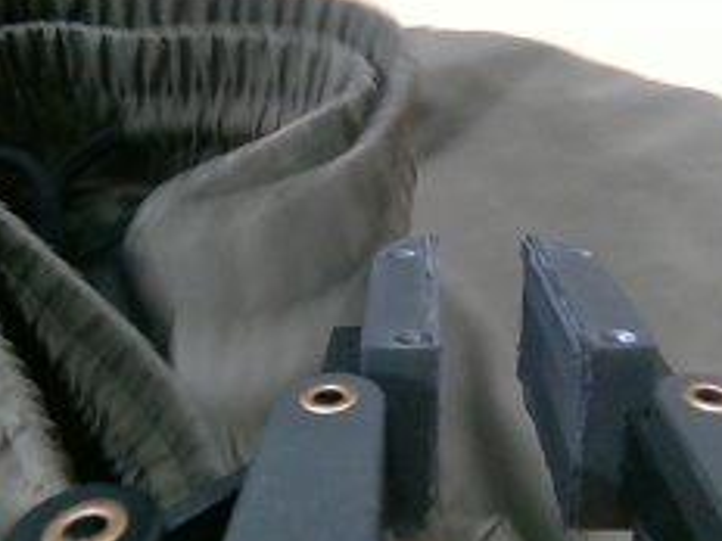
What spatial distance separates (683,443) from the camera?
0.061m

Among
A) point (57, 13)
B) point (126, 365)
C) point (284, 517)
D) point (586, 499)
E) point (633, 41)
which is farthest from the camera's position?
point (633, 41)

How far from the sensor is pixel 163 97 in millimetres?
177

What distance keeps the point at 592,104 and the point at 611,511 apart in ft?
0.640

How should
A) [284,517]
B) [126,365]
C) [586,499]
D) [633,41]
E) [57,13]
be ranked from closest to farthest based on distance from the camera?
[284,517], [586,499], [126,365], [57,13], [633,41]

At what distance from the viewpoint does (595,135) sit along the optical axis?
0.231 metres

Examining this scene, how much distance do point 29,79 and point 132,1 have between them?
0.102ft

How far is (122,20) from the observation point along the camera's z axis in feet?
0.564

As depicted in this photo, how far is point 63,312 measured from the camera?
0.373 ft

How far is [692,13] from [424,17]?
0.443ft

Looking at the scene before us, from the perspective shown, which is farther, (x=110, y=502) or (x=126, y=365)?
(x=126, y=365)

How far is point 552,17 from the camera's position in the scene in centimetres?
29.2

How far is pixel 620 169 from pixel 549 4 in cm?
11.9

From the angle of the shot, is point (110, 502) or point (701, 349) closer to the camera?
point (110, 502)

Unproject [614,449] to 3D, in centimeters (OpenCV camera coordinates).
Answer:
(2.9, 2.0, 7.4)

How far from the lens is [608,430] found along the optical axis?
7.4cm

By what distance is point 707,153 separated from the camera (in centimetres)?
20.8

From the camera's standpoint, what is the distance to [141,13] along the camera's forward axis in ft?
0.566

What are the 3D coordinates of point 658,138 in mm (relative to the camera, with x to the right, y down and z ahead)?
(101, -45, 220)

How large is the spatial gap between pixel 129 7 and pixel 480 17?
0.636 ft

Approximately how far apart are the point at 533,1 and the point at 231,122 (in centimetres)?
19.1

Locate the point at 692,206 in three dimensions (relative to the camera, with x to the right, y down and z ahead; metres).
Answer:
(0.103, -0.020, 0.200)
